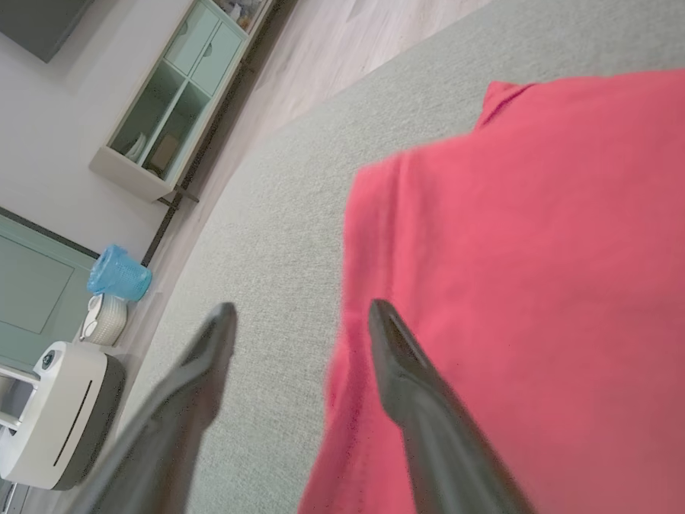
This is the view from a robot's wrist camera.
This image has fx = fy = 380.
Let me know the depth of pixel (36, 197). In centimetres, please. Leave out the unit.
172.1

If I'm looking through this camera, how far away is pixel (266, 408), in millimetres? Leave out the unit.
215

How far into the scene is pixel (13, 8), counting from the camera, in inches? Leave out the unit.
60.8

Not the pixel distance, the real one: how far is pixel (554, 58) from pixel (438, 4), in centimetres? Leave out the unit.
111.6

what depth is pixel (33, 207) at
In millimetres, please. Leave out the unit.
1721

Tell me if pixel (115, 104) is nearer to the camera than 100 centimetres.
No.

